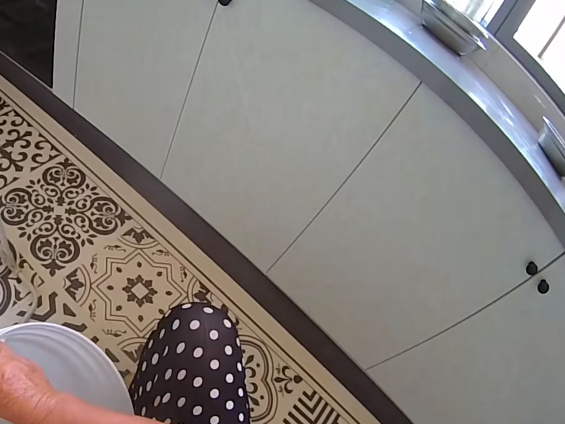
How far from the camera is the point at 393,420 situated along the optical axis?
1.007 m

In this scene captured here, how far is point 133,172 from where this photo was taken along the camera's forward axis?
1.150m

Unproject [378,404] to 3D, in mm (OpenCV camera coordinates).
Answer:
(323, 541, 1011)

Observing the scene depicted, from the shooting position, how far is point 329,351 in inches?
40.55

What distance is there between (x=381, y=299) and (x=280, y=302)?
0.313 meters

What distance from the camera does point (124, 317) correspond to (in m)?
0.872

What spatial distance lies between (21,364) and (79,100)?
1.025 metres

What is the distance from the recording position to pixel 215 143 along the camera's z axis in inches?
37.79

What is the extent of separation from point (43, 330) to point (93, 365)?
4.08 inches

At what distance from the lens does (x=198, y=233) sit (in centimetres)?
111.8

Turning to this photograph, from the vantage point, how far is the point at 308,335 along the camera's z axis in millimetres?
1048

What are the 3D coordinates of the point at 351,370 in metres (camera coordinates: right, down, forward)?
(0.220, 0.435, 1.022)

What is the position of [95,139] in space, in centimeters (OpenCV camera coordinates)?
(-62.3, -26.6, 118.2)

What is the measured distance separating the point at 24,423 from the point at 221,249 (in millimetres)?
838

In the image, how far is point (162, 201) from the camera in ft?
3.725

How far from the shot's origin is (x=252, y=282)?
1.087 m
